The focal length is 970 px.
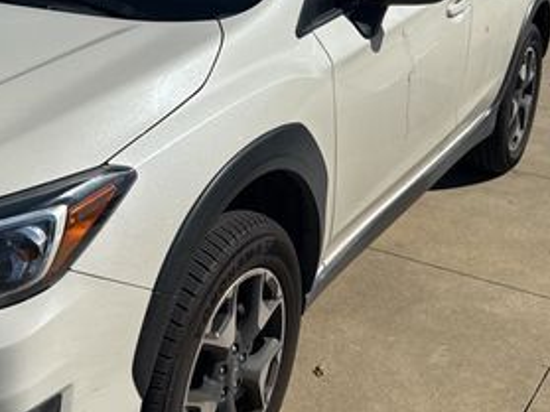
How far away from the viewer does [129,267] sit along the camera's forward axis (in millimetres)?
1895

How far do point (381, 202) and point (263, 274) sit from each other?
3.17 feet

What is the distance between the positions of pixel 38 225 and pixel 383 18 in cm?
156

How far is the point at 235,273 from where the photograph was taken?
7.41 ft

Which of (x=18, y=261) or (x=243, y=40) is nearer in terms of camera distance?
(x=18, y=261)

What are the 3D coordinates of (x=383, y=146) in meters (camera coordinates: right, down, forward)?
(0.34, -0.19, 3.16)

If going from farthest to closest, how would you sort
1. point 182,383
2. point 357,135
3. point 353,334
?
point 353,334
point 357,135
point 182,383

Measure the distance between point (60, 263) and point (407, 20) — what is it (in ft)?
5.83

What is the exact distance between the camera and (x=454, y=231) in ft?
14.6

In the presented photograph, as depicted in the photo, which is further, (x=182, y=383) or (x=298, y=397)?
(x=298, y=397)

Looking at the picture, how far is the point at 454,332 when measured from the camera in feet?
11.8

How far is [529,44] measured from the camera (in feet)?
16.3

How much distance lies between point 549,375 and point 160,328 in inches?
71.3

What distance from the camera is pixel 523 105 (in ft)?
16.8

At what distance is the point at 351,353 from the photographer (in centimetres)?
341

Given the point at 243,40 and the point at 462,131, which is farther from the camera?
the point at 462,131

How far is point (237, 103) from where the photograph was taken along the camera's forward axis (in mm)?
2267

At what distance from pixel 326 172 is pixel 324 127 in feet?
0.44

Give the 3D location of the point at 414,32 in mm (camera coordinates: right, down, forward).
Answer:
(458, -574, 3251)

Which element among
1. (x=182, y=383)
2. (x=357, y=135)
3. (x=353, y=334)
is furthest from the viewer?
(x=353, y=334)

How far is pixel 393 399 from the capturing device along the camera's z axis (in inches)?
125

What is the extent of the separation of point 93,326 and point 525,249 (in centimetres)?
289

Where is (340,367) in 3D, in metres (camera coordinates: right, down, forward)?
(0.21, 0.53, 3.33)
